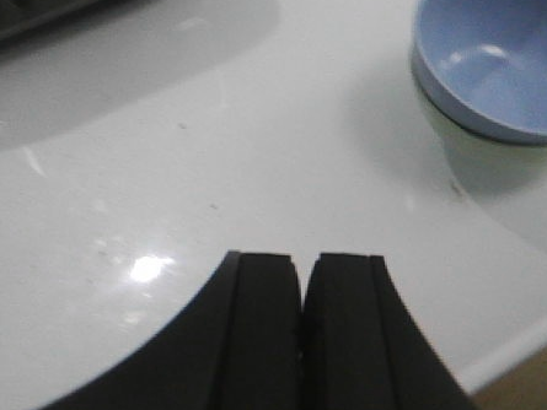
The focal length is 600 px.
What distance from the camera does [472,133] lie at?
13.62 inches

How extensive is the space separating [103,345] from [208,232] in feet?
0.299

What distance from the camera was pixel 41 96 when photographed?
0.486m

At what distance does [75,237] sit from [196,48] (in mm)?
182

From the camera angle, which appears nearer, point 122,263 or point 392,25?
point 122,263

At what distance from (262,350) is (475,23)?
37.9cm

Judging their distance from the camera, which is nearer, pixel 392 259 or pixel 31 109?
pixel 392 259

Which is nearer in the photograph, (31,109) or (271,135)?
(271,135)

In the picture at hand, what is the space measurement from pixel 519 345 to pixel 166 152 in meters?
0.264

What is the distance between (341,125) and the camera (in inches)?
16.99

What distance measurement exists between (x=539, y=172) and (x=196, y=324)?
356 millimetres

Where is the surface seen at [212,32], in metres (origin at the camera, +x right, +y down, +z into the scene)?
(-0.052, -0.145, 0.500)

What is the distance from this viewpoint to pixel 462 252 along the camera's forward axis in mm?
370

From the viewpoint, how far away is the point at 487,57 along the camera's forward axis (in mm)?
413

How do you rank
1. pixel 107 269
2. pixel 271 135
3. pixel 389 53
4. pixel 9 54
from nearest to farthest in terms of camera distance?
pixel 107 269
pixel 271 135
pixel 389 53
pixel 9 54

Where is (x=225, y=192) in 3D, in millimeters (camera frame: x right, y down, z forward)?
(-33, -9, 415)

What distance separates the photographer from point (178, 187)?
0.422m

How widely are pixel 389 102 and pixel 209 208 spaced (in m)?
0.152

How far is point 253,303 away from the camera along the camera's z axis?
0.099 meters

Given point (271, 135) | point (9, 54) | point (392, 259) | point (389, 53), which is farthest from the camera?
point (9, 54)

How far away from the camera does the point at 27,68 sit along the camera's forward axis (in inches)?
19.89

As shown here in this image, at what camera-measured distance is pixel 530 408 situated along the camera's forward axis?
1070mm

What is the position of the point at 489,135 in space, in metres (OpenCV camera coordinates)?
(0.124, -0.040, 0.338)
